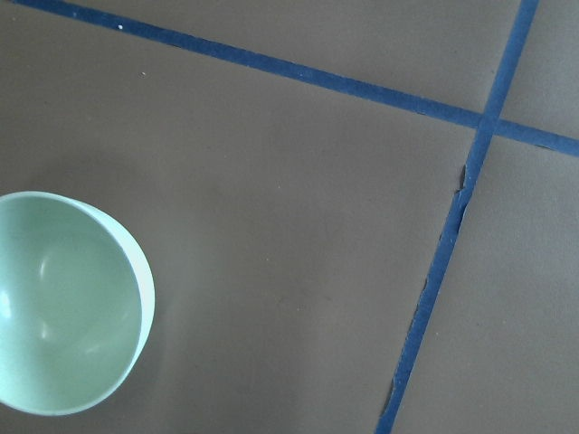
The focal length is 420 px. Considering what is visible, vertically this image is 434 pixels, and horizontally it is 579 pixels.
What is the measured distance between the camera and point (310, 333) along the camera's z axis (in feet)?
0.936

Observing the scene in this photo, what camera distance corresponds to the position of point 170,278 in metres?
0.295

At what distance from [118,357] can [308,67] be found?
22.5 centimetres

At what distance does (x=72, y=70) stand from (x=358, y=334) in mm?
269

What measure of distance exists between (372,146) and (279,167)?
6.3 centimetres

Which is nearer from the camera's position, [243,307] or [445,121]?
[445,121]

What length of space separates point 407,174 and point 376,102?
5.1 centimetres

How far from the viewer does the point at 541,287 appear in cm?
26.5

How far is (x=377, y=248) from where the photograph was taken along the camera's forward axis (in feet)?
0.904

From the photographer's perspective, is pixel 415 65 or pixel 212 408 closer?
pixel 415 65

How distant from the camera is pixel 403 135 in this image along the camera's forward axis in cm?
26.8

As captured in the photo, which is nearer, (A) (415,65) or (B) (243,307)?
(A) (415,65)

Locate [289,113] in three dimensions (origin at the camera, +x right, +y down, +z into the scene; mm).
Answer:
(-1, -67, 276)

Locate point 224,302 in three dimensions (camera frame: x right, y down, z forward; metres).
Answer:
(-0.046, 0.060, 0.291)

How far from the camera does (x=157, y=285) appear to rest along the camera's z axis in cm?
29.6

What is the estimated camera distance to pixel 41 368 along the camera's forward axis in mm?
276

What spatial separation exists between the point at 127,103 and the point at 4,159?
10.3 cm

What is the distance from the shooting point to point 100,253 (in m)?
0.290

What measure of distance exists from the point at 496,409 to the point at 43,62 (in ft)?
1.276

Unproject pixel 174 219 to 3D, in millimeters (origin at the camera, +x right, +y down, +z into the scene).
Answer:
(-81, 3, 291)

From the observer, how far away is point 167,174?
0.289 metres
